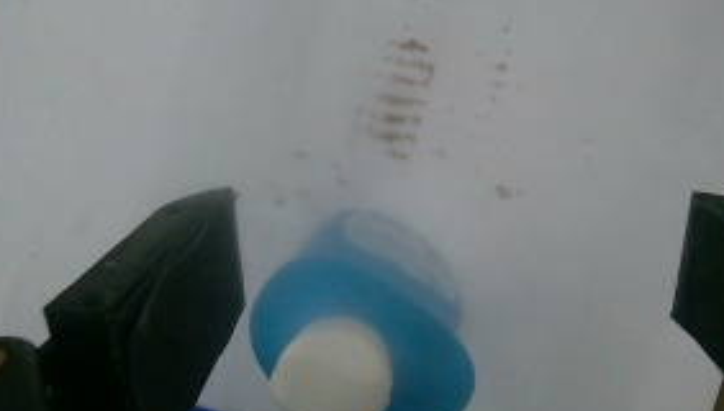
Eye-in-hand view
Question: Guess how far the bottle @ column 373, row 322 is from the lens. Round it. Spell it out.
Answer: seventeen centimetres

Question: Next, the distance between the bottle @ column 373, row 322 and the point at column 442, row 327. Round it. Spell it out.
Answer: four centimetres

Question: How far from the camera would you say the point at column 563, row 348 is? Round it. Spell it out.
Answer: thirty-four centimetres

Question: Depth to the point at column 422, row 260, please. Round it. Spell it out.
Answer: thirty-five centimetres

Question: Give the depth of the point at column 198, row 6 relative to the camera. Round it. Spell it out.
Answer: thirty-four centimetres

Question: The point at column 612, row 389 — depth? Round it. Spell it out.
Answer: thirty-four centimetres

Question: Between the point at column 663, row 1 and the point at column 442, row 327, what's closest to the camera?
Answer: the point at column 442, row 327

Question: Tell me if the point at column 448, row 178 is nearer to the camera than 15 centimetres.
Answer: no

